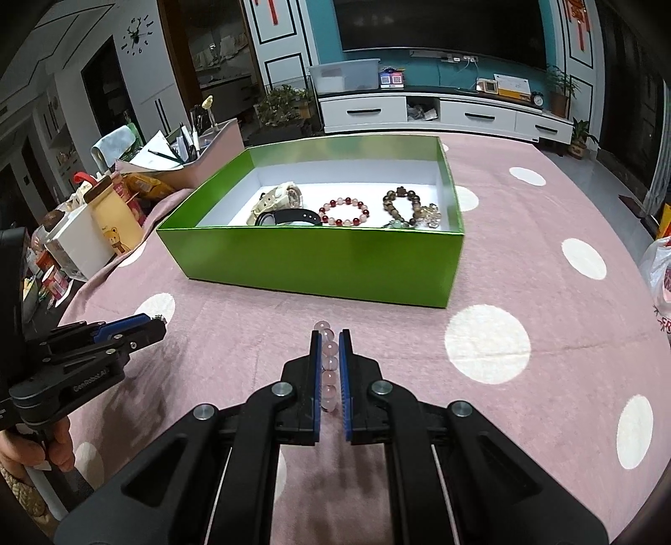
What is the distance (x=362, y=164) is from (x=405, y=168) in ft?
0.189

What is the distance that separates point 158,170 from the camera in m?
0.378

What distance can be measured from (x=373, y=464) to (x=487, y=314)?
0.139 metres

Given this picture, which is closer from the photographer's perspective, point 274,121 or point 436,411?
point 436,411

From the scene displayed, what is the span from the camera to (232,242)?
195mm

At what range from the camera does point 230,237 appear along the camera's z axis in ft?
0.627

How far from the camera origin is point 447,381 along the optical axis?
5.86 inches

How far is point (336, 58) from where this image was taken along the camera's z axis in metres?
1.481

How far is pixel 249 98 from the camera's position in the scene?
9.908ft

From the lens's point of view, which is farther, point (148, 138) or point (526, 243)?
point (148, 138)

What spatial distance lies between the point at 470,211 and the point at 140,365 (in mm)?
397

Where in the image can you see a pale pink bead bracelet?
(329, 369)

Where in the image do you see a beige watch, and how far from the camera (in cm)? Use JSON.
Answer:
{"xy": [281, 199], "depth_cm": 28.0}

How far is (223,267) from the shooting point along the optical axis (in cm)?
22.6

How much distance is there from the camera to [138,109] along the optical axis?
183.7 cm

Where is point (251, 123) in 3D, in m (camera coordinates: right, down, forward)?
(-1.122, -2.080, 3.067)

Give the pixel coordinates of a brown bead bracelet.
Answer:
(404, 206)

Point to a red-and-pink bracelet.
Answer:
(344, 211)

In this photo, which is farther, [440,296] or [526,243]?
[526,243]

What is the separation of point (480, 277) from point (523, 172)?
11.26 inches

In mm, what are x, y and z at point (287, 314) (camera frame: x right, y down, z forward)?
(-37, 35, 212)
